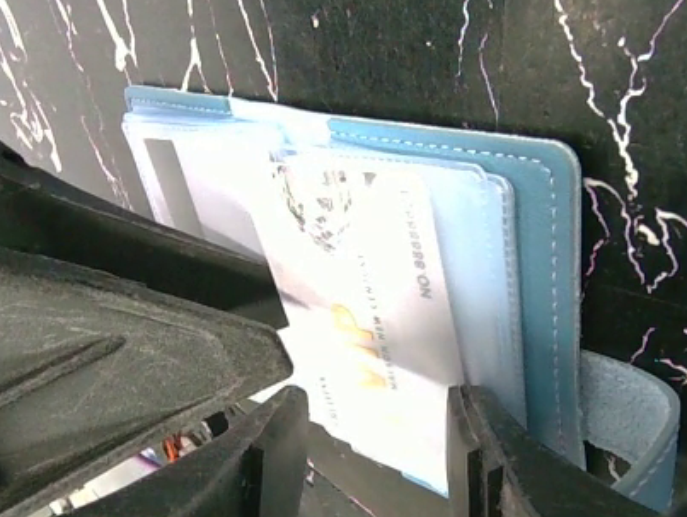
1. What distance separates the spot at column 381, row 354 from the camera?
15.8 cm
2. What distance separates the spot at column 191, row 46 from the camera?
18.2 cm
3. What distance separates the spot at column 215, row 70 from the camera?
17.8 cm
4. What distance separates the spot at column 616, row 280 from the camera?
11.0 cm
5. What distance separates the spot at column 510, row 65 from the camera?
10.9 cm
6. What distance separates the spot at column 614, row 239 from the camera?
10.8 cm
